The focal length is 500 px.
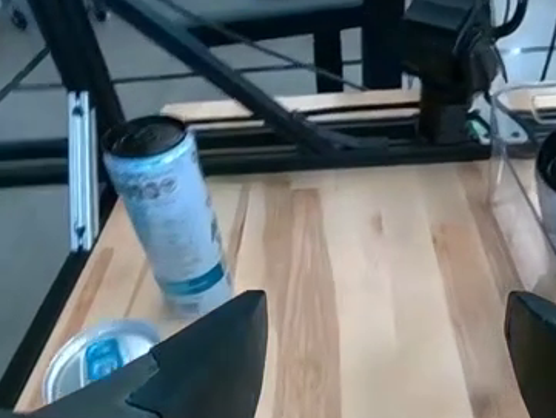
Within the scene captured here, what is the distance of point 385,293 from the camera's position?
0.404 meters

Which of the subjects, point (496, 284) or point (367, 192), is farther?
point (367, 192)

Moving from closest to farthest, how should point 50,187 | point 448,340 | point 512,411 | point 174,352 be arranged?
point 174,352 → point 512,411 → point 448,340 → point 50,187

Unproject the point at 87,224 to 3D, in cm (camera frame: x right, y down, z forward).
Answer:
(-18.1, 1.6, 50.6)

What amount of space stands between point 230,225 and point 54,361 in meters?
0.282

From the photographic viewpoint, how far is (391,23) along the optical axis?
807mm

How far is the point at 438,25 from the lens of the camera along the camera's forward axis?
0.448 meters

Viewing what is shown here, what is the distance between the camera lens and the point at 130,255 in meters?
0.485

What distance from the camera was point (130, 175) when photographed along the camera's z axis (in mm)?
322

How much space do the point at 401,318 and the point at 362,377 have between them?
0.061 meters

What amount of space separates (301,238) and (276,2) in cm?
50.2

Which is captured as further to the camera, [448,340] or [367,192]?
[367,192]

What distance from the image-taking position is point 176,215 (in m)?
0.343

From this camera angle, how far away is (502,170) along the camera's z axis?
0.508 meters

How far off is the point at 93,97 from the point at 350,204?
27.3 cm

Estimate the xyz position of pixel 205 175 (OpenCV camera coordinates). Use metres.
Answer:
(-0.078, -0.037, 0.571)

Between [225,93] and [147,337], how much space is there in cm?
31.8

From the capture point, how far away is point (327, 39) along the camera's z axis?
843 mm

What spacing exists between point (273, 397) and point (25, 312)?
258mm

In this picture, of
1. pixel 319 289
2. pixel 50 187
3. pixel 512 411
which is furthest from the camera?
pixel 50 187

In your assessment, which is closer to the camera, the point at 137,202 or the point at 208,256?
the point at 137,202

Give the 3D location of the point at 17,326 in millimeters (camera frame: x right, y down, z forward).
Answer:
(-225, 103, 460)

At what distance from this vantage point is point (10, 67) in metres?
3.210
